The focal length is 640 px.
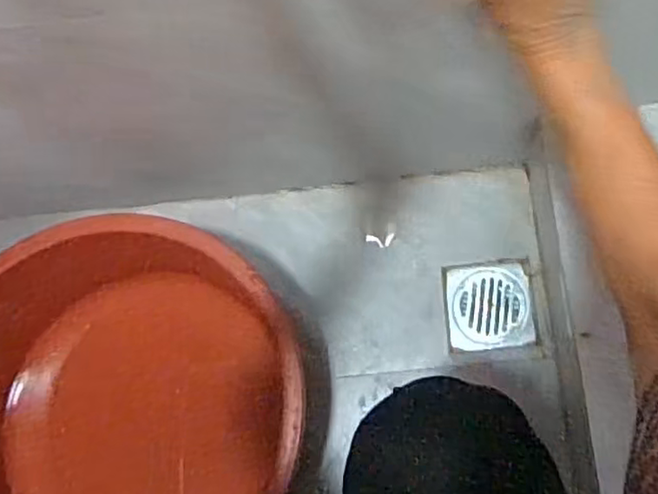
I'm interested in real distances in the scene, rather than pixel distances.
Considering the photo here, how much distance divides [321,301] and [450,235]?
0.561 feet

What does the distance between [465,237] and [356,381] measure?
8.26 inches

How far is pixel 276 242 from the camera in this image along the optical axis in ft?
2.62

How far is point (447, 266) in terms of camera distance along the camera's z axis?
0.76 meters

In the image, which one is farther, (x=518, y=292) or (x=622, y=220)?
(x=518, y=292)

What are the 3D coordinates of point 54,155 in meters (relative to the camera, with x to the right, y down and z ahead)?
(-0.331, -0.116, 0.862)

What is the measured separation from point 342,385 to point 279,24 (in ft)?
1.39

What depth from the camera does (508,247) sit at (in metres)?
0.74

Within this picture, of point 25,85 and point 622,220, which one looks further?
point 25,85

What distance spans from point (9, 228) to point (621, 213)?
0.76 m

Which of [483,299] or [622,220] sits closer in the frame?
[622,220]

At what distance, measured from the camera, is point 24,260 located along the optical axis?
735 mm

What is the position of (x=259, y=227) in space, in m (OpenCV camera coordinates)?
(-0.079, -0.026, 0.804)

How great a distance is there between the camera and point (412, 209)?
2.551 ft

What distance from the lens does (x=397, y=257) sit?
0.78m

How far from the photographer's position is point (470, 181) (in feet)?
2.48

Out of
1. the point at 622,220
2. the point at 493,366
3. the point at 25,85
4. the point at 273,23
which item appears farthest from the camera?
the point at 25,85

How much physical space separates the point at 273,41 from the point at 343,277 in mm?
340

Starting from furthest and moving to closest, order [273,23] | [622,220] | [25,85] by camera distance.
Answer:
[25,85], [273,23], [622,220]

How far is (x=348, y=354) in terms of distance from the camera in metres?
0.76

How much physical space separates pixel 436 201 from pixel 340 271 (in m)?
0.14

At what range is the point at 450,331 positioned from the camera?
29.37 inches

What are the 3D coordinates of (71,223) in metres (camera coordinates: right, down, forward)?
(-0.264, -0.027, 0.736)
